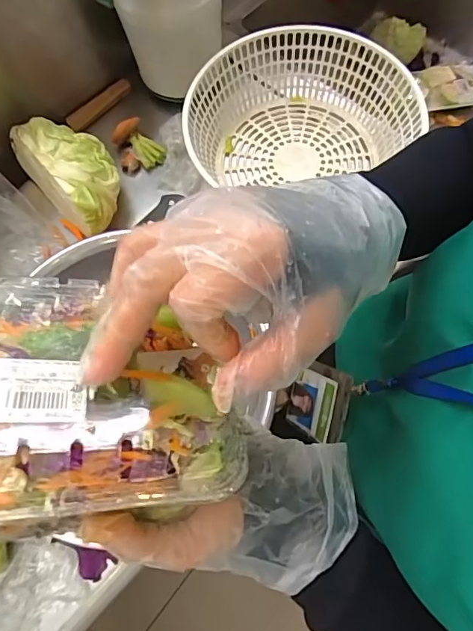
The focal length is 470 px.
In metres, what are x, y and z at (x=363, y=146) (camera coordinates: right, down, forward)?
(0.163, -0.219, 0.595)

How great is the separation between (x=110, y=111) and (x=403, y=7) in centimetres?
75.9

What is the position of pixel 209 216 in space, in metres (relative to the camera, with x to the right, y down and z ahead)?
(-0.011, -0.042, 0.193)

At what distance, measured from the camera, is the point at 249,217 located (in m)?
0.190

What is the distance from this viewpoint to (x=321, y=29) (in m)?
0.544

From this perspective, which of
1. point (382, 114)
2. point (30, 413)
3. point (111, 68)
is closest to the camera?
point (30, 413)

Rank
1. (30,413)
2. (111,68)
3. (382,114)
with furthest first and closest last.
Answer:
1. (111,68)
2. (382,114)
3. (30,413)

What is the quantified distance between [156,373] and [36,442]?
0.059 m

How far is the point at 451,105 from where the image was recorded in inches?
36.34

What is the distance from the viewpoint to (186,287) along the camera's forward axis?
18.8 cm

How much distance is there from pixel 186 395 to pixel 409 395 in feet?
0.458

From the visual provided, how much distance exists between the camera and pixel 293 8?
79.6 centimetres

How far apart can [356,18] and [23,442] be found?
1106 millimetres

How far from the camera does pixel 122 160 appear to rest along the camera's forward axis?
0.596 meters

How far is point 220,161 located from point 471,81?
66.0 cm

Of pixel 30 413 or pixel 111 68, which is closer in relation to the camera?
pixel 30 413

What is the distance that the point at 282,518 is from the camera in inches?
11.38

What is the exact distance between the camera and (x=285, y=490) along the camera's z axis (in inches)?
11.39

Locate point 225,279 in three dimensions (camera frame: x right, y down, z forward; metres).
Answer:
(-0.005, -0.015, 0.184)

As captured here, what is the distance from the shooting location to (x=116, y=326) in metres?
0.197

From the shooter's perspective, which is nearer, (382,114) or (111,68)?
(382,114)

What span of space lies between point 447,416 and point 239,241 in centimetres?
14.7
